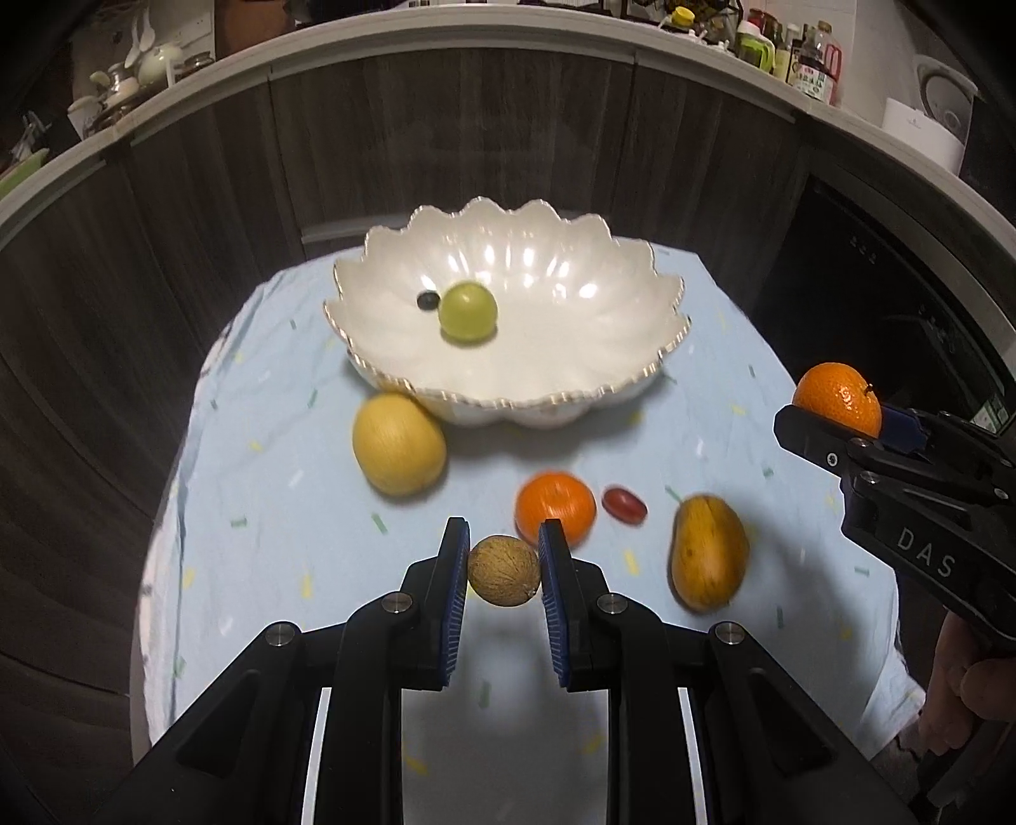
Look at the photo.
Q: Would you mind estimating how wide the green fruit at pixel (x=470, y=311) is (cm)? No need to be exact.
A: 5 cm
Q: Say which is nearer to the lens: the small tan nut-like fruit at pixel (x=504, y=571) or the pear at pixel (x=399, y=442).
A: the small tan nut-like fruit
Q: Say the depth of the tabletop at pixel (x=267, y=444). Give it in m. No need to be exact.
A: 0.25 m
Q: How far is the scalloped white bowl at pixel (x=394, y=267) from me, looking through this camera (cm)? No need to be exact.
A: 33 cm
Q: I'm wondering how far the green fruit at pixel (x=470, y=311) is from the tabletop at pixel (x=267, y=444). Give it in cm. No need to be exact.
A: 18 cm
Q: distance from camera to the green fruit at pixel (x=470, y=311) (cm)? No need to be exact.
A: 29 cm
